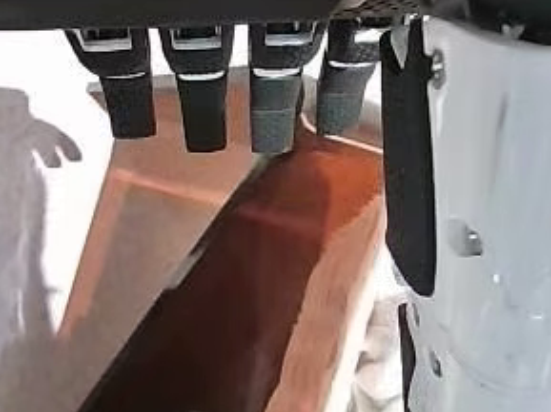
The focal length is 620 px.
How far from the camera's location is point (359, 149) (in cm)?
31.7

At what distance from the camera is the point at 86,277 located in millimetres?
596

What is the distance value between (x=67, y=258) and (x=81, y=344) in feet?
0.279

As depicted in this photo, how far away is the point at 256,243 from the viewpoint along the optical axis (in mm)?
344

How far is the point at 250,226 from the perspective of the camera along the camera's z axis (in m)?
0.339

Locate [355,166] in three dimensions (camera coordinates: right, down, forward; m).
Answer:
(0.042, -0.020, 0.320)

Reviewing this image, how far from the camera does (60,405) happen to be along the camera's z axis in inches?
22.88

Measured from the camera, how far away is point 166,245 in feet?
2.127

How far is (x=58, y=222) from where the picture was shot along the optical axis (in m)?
0.579

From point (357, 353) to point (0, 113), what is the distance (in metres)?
0.424

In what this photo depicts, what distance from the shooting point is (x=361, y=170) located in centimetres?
32.1

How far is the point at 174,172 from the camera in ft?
2.140

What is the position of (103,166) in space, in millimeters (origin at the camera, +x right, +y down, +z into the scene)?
(-171, -39, 607)

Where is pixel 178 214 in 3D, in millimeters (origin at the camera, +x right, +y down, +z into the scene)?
(-103, 9, 657)
